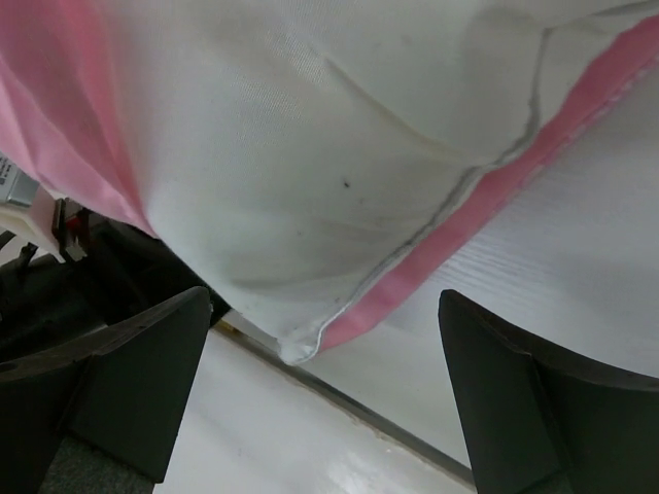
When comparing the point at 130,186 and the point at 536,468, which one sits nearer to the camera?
the point at 536,468

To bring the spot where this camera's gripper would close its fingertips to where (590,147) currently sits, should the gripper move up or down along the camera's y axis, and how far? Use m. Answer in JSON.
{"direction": "up", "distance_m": 0.063}

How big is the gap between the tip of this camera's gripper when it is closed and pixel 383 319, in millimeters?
138

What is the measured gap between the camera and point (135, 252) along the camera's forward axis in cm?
23.8

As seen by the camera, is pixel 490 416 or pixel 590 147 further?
pixel 590 147

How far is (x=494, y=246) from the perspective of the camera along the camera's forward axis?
221 mm

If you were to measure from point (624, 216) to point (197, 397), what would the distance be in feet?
1.588

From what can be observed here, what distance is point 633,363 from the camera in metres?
0.196

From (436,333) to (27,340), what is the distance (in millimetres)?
243

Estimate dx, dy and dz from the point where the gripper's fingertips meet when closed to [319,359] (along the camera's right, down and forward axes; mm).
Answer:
(-10, 77, 188)

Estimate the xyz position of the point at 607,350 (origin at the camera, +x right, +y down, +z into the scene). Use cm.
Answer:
(13.5, 5.4, 20.1)

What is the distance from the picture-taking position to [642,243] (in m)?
0.180

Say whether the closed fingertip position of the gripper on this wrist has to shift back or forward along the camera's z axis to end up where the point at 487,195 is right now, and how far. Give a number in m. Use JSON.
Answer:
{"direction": "forward", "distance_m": 0.050}

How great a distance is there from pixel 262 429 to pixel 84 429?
15.21 inches

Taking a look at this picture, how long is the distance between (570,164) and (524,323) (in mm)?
89

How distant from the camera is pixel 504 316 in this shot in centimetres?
22.9

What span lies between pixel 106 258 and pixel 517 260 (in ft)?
0.756

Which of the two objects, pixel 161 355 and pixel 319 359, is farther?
pixel 319 359

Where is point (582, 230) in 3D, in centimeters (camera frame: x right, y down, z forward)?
(11.7, -0.7, 19.3)

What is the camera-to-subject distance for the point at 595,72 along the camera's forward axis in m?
0.163

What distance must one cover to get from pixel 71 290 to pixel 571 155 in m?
0.275

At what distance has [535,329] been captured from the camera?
220 millimetres

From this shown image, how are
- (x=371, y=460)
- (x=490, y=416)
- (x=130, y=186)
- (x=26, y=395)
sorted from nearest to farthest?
(x=26, y=395) < (x=490, y=416) < (x=130, y=186) < (x=371, y=460)

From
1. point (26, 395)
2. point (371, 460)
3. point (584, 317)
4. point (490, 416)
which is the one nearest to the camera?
point (26, 395)

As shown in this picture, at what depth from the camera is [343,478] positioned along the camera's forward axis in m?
0.364

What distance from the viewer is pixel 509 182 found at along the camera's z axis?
19.6 cm

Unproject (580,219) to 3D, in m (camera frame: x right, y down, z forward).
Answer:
(0.116, -0.012, 0.192)
